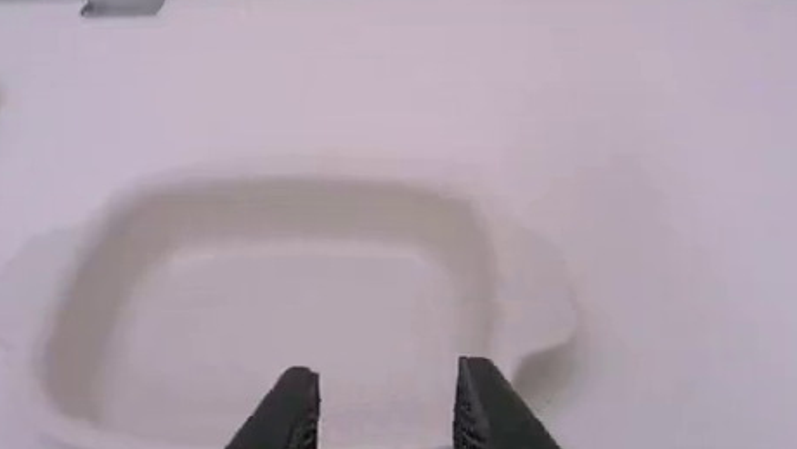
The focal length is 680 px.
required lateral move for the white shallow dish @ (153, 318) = left
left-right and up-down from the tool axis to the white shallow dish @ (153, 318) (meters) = 0.11 left, 0.13 down
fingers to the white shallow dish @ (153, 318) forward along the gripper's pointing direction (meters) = 0.18
